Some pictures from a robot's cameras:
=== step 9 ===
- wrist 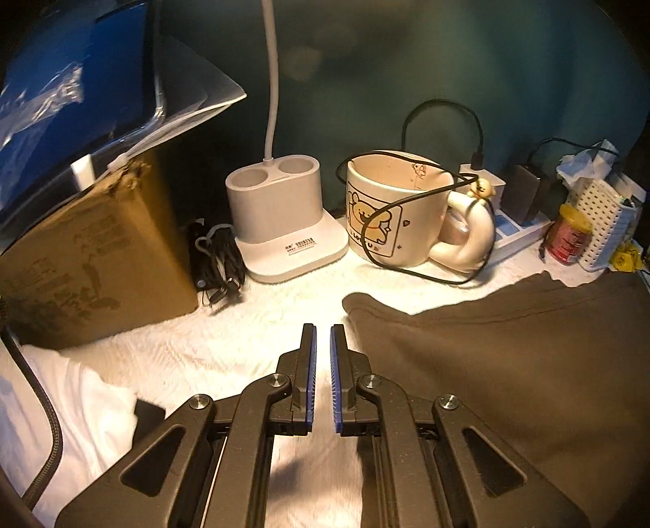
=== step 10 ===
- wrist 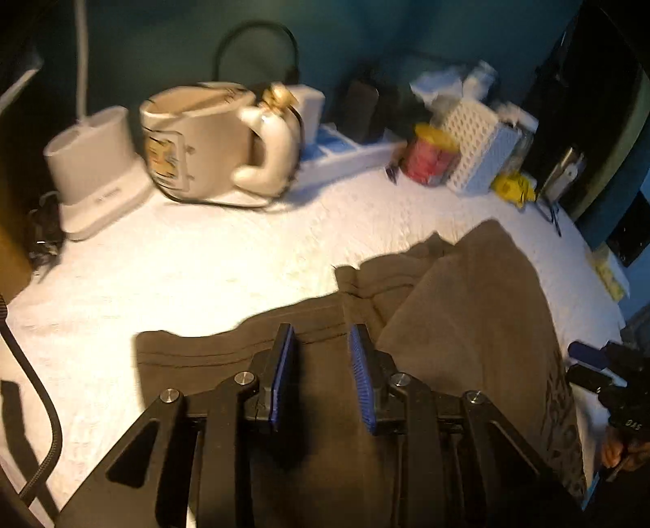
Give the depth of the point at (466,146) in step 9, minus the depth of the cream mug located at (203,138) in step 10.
5.8 centimetres
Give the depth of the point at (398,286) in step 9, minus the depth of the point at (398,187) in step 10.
-5.0 centimetres
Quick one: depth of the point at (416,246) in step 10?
19.2 centimetres
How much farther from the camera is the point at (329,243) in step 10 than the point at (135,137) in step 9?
9.1 centimetres
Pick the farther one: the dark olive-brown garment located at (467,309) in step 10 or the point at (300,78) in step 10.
The point at (300,78) in step 10
